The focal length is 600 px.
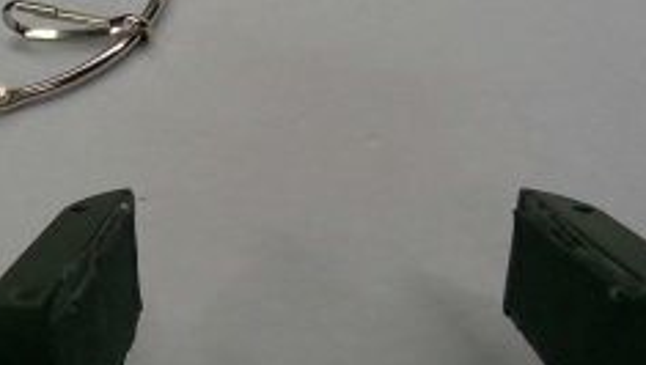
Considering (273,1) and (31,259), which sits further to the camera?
(273,1)

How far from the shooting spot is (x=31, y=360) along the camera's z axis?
6.1 centimetres

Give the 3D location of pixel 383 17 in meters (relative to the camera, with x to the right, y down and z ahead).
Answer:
(0.016, -0.045, 0.165)

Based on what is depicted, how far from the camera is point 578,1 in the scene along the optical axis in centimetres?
17.0

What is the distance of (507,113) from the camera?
149mm

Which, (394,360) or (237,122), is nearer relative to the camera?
(394,360)

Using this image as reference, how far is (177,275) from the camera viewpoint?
0.12m

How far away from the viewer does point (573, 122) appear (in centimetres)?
14.9

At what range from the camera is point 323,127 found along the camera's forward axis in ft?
0.48

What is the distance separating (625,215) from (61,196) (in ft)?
0.41

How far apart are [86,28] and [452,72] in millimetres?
97

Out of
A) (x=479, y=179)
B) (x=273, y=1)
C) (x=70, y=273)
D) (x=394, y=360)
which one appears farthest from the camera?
(x=273, y=1)

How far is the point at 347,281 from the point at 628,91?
0.09m

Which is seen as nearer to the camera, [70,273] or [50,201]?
[70,273]

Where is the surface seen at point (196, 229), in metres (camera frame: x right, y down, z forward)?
(-0.028, 0.010, 0.130)

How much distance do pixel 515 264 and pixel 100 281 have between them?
0.06 meters

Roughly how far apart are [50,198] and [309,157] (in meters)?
0.06

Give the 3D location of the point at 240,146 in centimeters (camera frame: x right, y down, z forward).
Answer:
(-2.0, -0.9, 14.2)

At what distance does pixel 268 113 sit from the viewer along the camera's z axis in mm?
147

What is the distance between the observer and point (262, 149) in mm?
142

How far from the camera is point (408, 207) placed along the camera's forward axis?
5.31 inches

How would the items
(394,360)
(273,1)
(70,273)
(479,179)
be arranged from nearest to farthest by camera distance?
(70,273) < (394,360) < (479,179) < (273,1)
